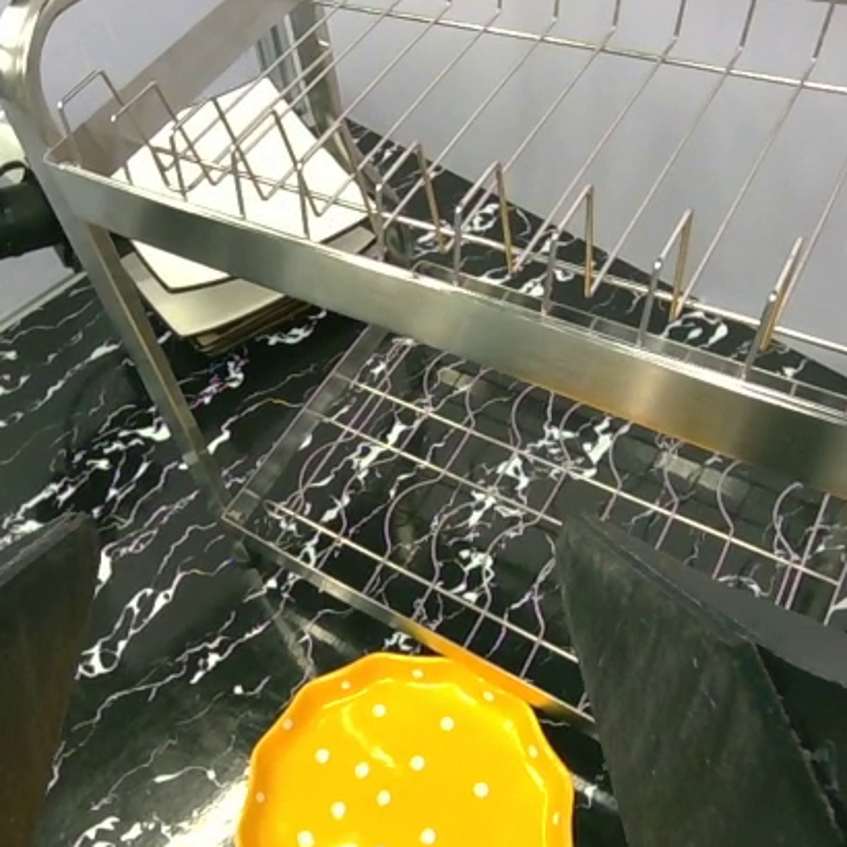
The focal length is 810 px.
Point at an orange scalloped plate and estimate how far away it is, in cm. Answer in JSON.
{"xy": [412, 790], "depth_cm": 48.6}
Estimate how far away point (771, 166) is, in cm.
57.0
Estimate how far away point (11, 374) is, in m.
0.796
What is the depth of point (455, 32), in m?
0.728
